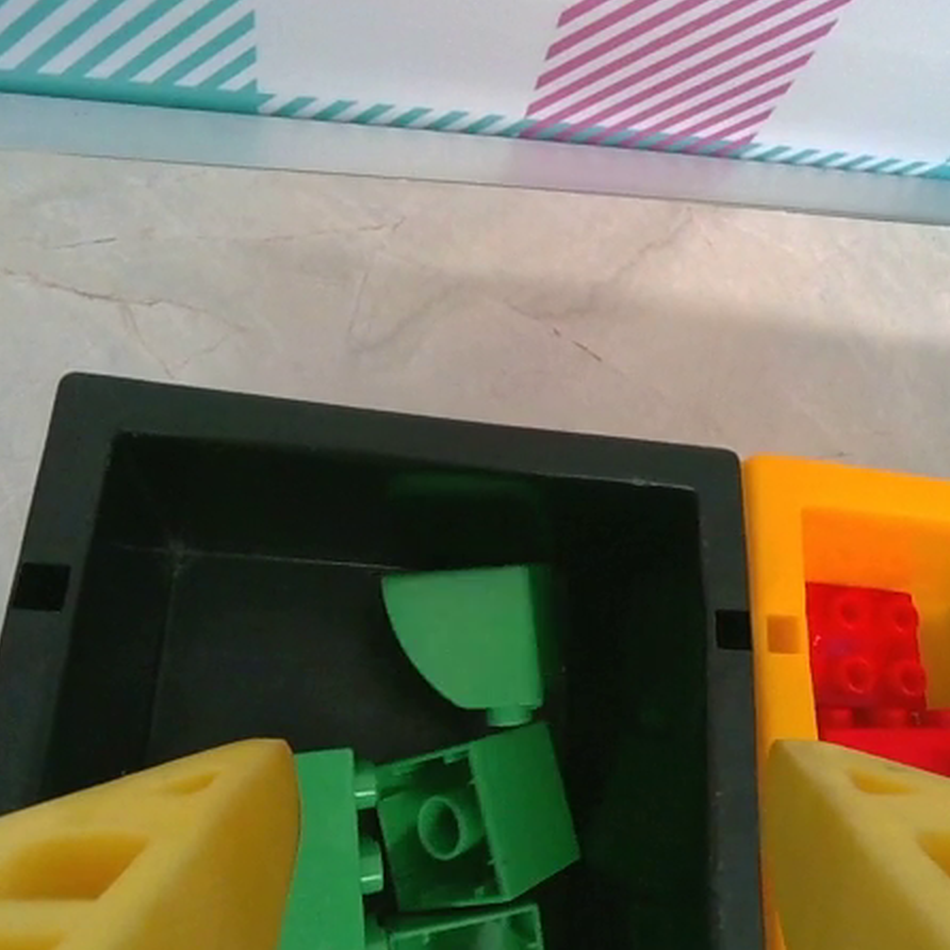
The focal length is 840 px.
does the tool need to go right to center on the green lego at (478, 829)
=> No.
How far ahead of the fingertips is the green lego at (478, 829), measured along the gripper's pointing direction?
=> 5.6 centimetres.
